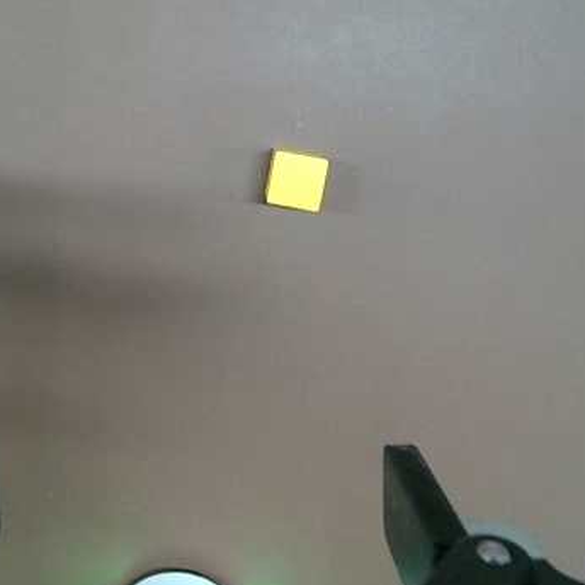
Is the yellow block seen at (295, 177) more than 3 cm in width? Answer: Yes
The yellow block seen at (295, 177) — depth? Answer in cm. Digits only. Answer: 61.6
